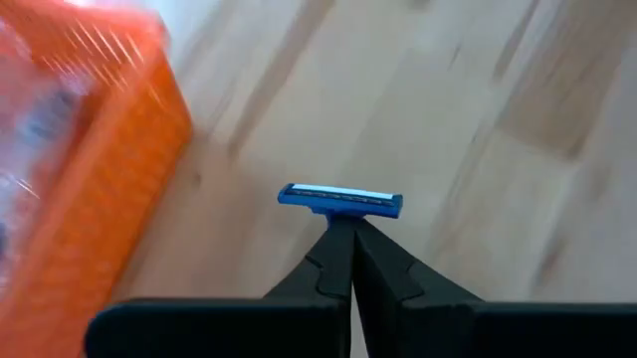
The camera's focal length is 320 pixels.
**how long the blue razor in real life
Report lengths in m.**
0.039 meters.

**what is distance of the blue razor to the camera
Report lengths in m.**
0.099 meters.

